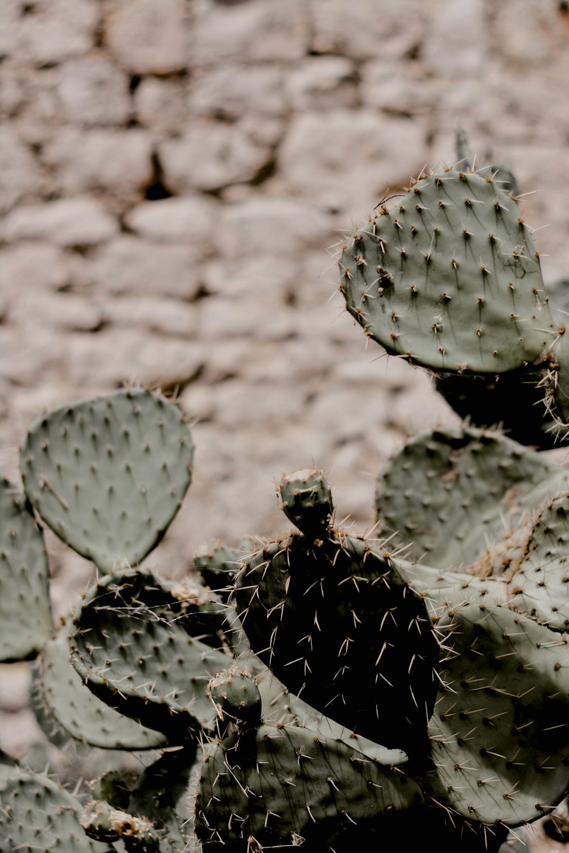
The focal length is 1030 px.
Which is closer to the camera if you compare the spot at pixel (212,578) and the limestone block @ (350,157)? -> the spot at pixel (212,578)
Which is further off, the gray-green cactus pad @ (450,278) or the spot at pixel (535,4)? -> the spot at pixel (535,4)
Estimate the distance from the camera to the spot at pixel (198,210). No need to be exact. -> roughly 8 ft
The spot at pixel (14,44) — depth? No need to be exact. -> roughly 7 ft
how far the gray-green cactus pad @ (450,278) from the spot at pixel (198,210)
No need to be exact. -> roughly 5 ft
